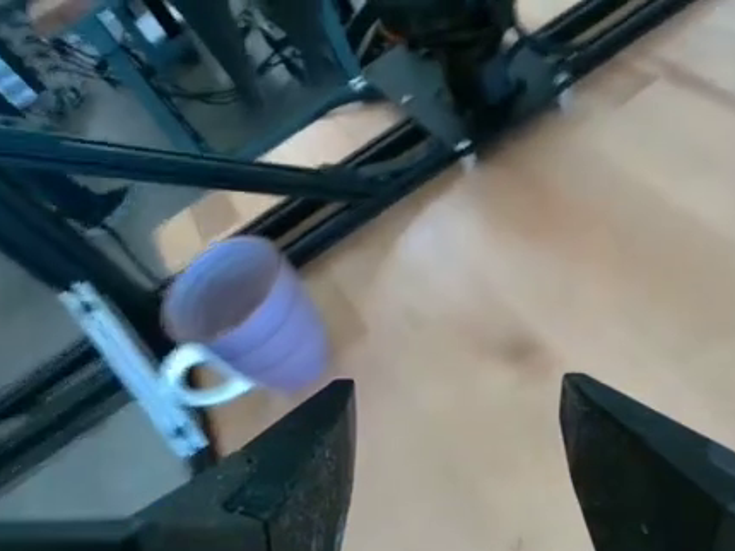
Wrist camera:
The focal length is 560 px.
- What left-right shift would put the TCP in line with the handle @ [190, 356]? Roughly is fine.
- Close to 15 cm left.
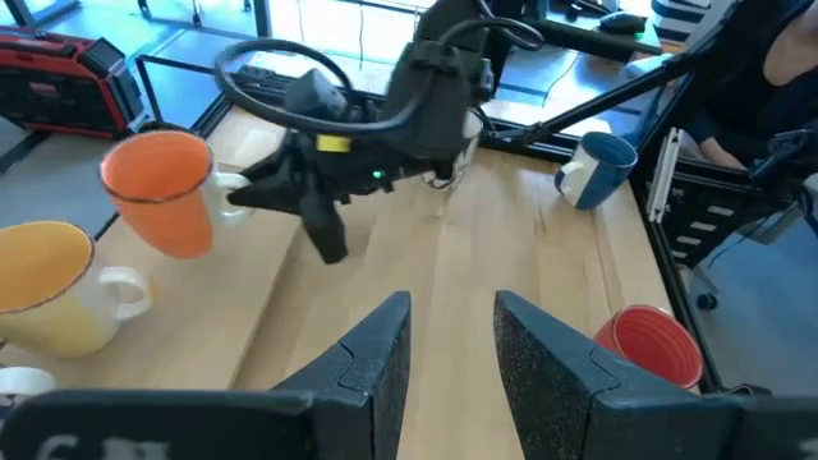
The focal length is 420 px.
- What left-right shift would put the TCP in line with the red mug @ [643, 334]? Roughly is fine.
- Close to 23 cm right.
